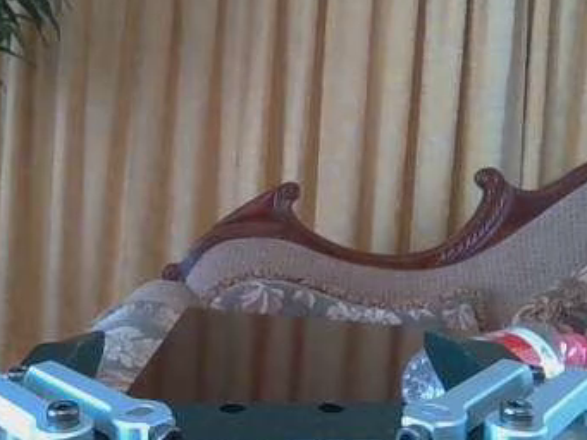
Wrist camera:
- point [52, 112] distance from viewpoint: 2.39 meters.
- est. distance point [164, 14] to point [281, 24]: 0.42 meters.
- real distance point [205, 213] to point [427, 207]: 0.79 meters.
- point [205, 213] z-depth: 2.46 meters.
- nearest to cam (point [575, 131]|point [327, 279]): Point [327, 279].
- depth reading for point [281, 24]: 2.38 meters.
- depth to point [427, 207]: 2.43 meters.
